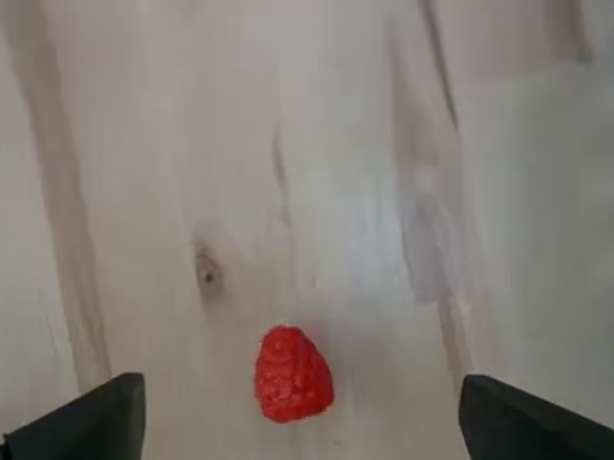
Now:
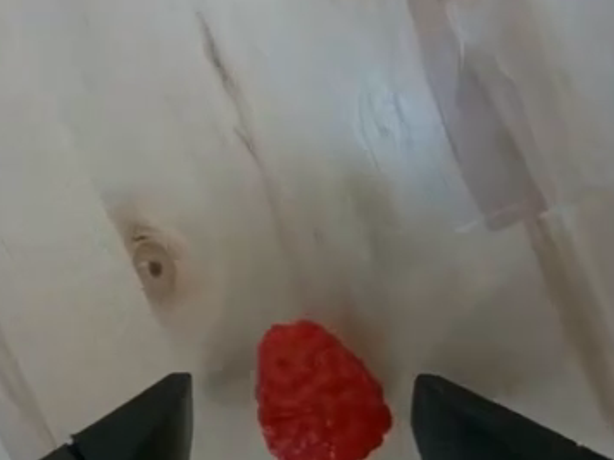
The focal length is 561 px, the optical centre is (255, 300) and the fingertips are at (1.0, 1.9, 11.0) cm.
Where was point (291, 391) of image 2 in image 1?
[276, 367]
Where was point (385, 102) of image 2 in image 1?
[370, 214]
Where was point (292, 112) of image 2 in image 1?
[316, 206]
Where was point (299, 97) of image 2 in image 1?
[322, 198]
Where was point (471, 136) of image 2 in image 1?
[416, 246]
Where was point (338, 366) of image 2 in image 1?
[308, 357]
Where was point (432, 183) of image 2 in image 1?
[388, 267]
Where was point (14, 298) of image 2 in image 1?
[113, 276]
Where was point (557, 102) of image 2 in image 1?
[468, 240]
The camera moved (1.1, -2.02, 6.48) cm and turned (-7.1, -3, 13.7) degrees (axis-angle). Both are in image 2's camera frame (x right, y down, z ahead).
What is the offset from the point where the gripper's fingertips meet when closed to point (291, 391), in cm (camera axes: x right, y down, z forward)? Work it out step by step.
In image 1: (276, 367)
Lens distortion: small
Corrected for the turn = (276, 367) rotated by (7.1, 3, -13.7) degrees = (312, 288)
Shift in y = 288 - 391 = -103 px
Pixels from centre = 288 - 300 = -12 px
Depth = (focal length · move down - pixels from centre · move ahead) / shift = (561 · (-2.02) - (-12) · 6.48) / (-103) = (-1133.22 - (-77.76)) / (-103) = -1055.46 / (-103) = 10.2 cm
Right of the camera = (x - centre x) · depth / focal length = (291 - 255) · 10.2 / 561 = 0.7 cm
Down from the camera = (y - centre y) · depth / focal length = (391 - 300) · 10.2 / 561 = 1.7 cm
Offset = (right, down, depth) - fingertips = (0.7, 1.7, 10.2) - (1.0, 1.9, 11.0) = (-0.3, -0.2, -0.8) cm
Between the fingers? yes
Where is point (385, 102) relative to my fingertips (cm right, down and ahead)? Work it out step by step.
In image 1: (370, 214)
Lens distortion: small
Corrected for the turn = (370, 214) rotated by (7.1, 3, -13.7) degrees = (371, 111)
Shift in x = 371 - 385 = -14 px
Pixels from centre = 371 - 255 = 116 px
Depth = (focal length · move right - pixels from centre · move ahead) / shift = (561 · 1.1 - 116 · 6.48) / (-14) = (617.1 - 751.68) / (-14) = -134.58 / (-14) = 9.6 cm
Right of the camera = (x - centre x) · depth / focal length = (385 - 255) · 9.6 / 561 = 2.2 cm
Down from the camera = (y - centre y) · depth / focal length = (102 - 300) · 9.6 / 561 = -3.4 cm
Offset = (right, down, depth) - fingertips = (2.2, -3.4, 9.6) - (1.0, 1.9, 11.0) = (1.2, -5.3, -1.4) cm
Between the fingers? no
